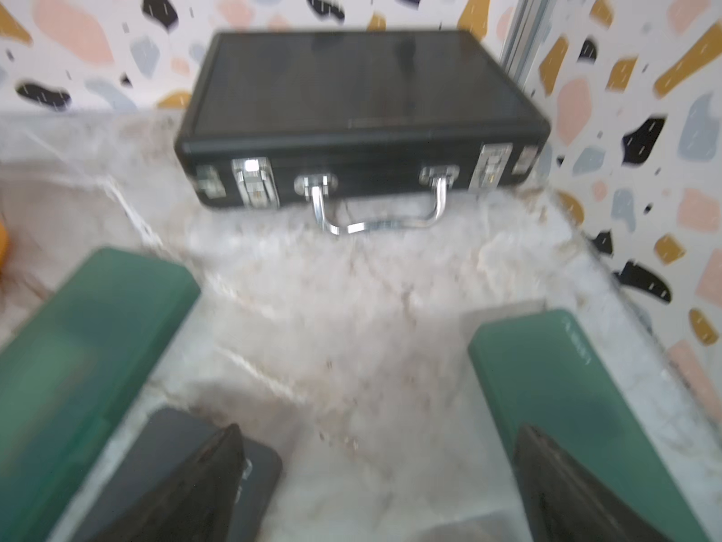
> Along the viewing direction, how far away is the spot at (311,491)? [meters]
0.163 meters.
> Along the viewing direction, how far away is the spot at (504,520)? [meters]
0.154 meters.
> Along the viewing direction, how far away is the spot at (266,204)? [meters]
0.258 meters.
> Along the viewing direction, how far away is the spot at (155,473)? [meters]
0.152 meters.
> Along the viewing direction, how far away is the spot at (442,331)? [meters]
0.212 meters.
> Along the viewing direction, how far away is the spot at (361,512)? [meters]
0.157 meters.
